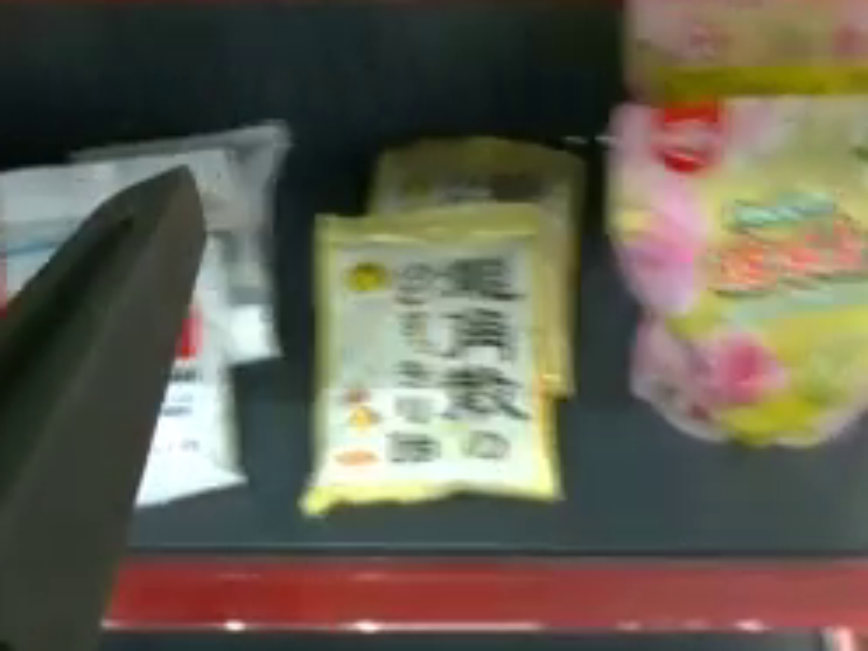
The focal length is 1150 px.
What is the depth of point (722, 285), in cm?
54.8
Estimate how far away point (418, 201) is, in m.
0.711
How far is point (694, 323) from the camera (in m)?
0.562
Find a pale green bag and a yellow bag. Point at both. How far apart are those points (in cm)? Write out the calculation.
Pale green bag: pixel (782, 267), depth ≈ 54.3 cm
Yellow bag: pixel (442, 362), depth ≈ 62.8 cm
Gap across the image ≈ 17.6 cm
Depth gap = 62.8 - 54.3 = 8.5 cm
Distance = √(gap across the image² + depth gap²) = √(17.6² + 8.5²) = 19.5 cm
